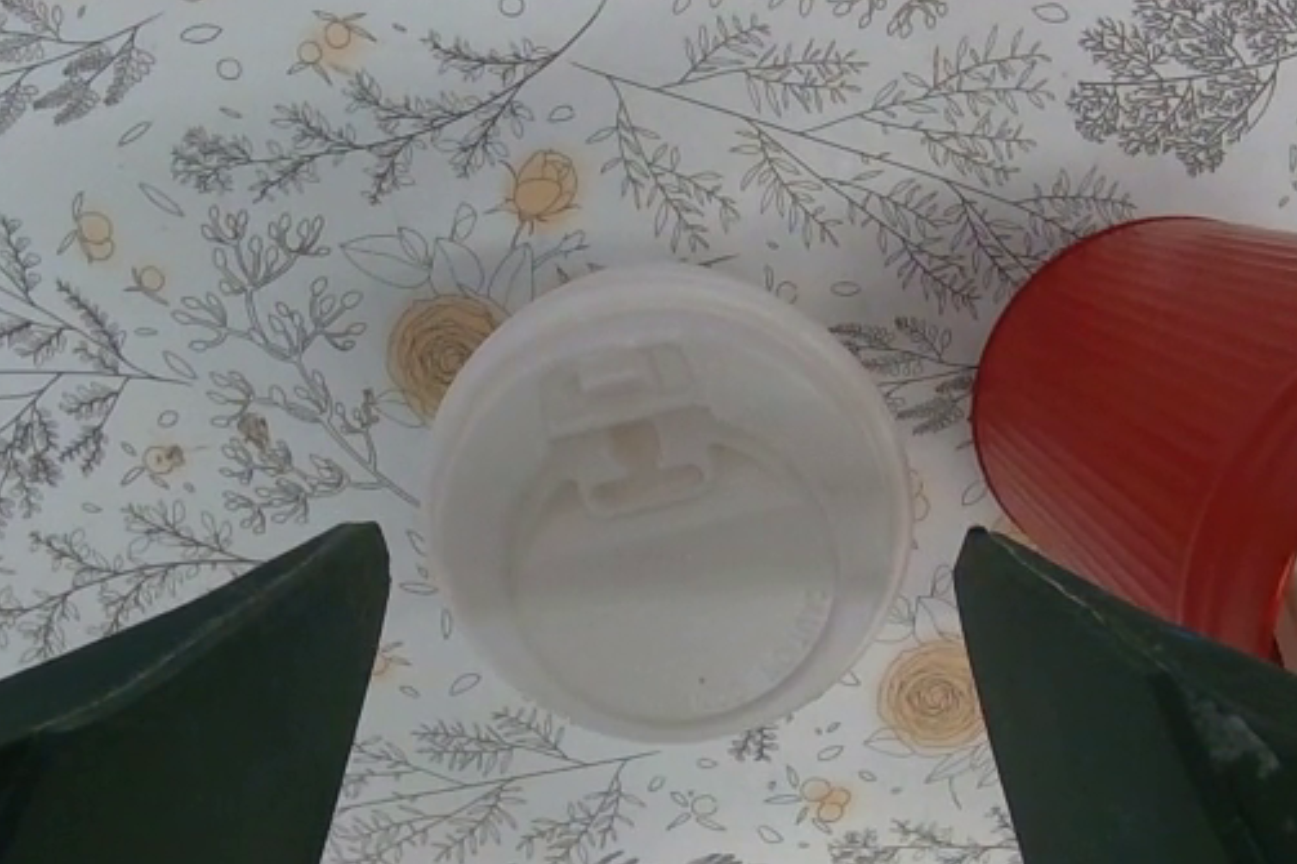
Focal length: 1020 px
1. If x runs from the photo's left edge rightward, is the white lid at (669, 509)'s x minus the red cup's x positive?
no
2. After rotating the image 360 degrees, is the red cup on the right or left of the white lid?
right
